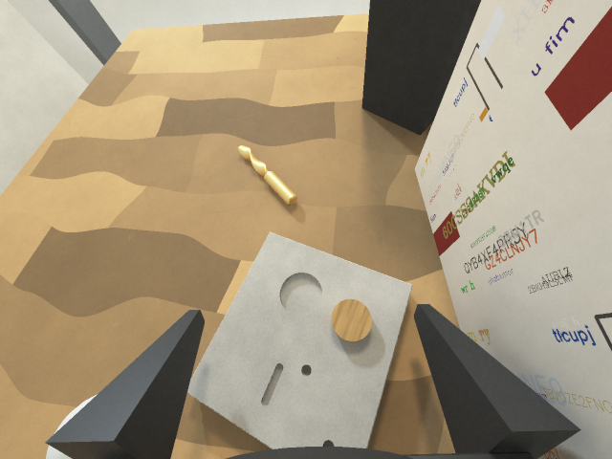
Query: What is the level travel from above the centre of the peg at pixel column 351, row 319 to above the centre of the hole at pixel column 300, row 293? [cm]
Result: 3.2 cm
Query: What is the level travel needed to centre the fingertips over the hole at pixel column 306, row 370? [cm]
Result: 2.7 cm
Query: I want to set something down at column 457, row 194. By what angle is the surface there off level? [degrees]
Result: 90 deg
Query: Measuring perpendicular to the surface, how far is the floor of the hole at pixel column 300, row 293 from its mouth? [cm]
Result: 0.4 cm
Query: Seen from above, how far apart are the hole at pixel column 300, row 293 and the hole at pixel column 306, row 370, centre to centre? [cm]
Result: 4.0 cm
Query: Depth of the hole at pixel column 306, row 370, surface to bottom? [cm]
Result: 0.5 cm
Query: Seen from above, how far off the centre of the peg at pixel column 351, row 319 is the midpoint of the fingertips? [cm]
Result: 2.1 cm
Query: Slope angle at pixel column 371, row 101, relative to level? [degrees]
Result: 90 deg
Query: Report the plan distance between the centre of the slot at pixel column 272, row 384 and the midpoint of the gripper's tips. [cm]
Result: 4.0 cm
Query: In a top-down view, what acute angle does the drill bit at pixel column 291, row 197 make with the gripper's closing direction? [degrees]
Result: 53 deg
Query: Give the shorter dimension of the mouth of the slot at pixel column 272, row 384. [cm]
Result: 0.4 cm
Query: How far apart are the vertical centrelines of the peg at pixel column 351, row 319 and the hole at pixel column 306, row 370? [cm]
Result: 3.5 cm
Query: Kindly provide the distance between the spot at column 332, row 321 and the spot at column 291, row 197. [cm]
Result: 9.3 cm
